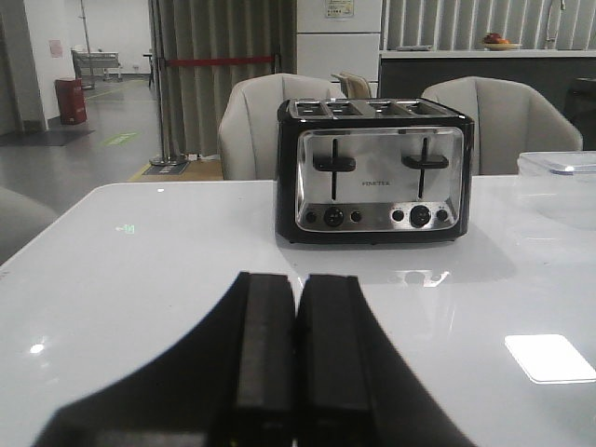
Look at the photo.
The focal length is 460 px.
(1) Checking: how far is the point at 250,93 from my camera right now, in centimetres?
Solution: approx. 154.0 centimetres
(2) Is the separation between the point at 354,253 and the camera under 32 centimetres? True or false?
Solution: false
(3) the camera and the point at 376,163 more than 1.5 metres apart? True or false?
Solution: false
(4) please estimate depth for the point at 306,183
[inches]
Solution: approx. 23.2 inches
